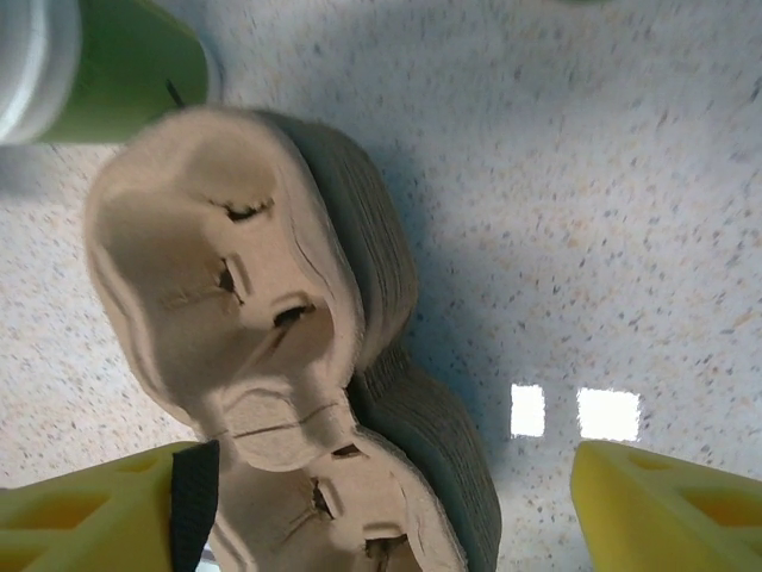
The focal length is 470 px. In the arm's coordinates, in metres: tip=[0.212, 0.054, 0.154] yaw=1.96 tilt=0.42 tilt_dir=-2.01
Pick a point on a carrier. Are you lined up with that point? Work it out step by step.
Carrier: at (226, 273)
Where the gripper would land: (473, 314)
Offset right in the picture ≈ -0.099 m
Offset up in the picture ≈ 0.024 m
Picture right, in the arm's axes = (cos(yaw), sin(yaw)) = (cos(1.96), sin(1.96)) = (-0.379, 0.925)
Picture up, in the arm's axes = (-sin(yaw), cos(yaw)) = (-0.925, -0.379)
Move = offset right × picture right + offset up × picture up = -0.099 × (-0.379, 0.925) + 0.024 × (-0.925, -0.379) = (0.015, -0.101) m
Target = tip + move = (0.212, 0.054) + (0.015, -0.101) = (0.227, -0.047) m
Length of the move = √(0.015² + (-0.101)²) = 0.102 m
Lined up (within 0.02 m)? 0.102 ≥ 0.02, so no
